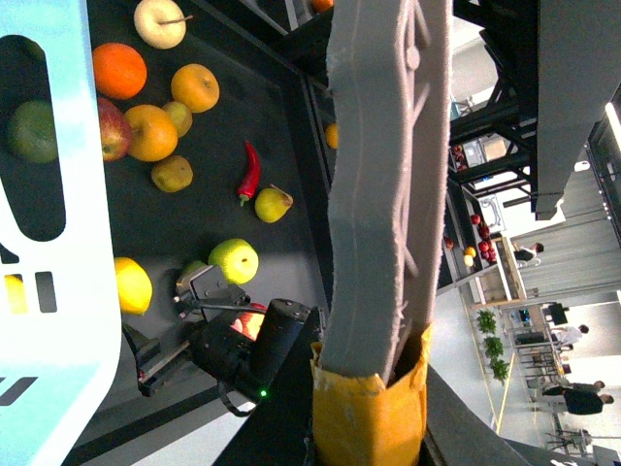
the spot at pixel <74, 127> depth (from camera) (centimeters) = 22
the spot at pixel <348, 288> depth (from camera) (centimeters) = 6
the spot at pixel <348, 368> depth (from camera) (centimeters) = 6
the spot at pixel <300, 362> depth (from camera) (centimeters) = 8
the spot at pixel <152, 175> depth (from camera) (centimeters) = 59
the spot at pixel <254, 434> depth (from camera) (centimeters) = 6
